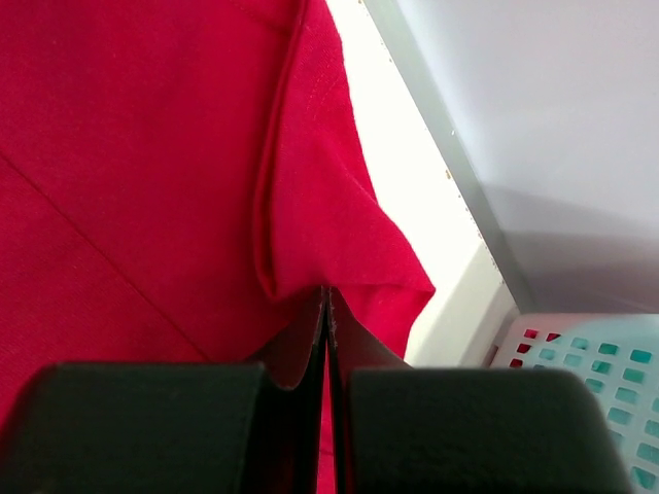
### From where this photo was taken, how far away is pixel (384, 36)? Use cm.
Roughly 17.1 cm.

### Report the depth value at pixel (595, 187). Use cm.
Roughly 19.9 cm.

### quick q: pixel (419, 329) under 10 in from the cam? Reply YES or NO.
YES.

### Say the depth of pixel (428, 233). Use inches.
Roughly 7.5 in.

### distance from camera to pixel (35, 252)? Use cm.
Roughly 9.6 cm.

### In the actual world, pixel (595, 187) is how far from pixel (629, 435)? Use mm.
Roughly 113 mm.

